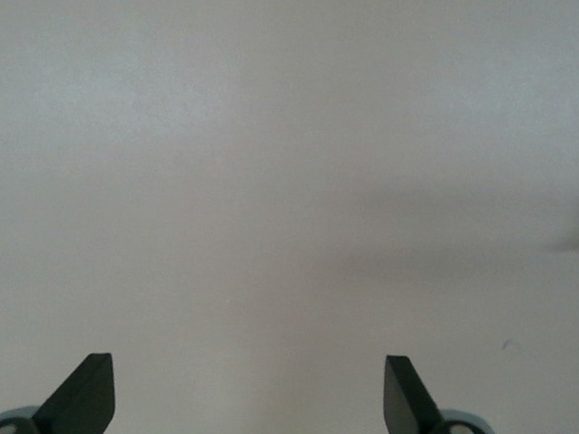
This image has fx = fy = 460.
What is the depth value of the surface at (514, 37)?
a. 0.226 m
b. 0.138 m
c. 0.371 m
d. 0.609 m
-> d. 0.609 m
How far from the camera would you say the surface at (20, 131) is?
a. 4.243 m
b. 2.225 m
c. 1.167 m
d. 0.612 m
-> d. 0.612 m
Report the depth difference of the surface at (540, 431) with respect to the surface at (316, 17).
a. 0.057 m
b. 0.030 m
c. 0.108 m
d. 0.202 m
-> c. 0.108 m
How far away from the viewer does the surface at (338, 94) sit?
a. 0.615 m
b. 0.301 m
c. 0.147 m
-> a. 0.615 m
how far away is the surface at (77, 240) from the camera in this shot
a. 0.383 m
b. 0.229 m
c. 0.639 m
-> c. 0.639 m
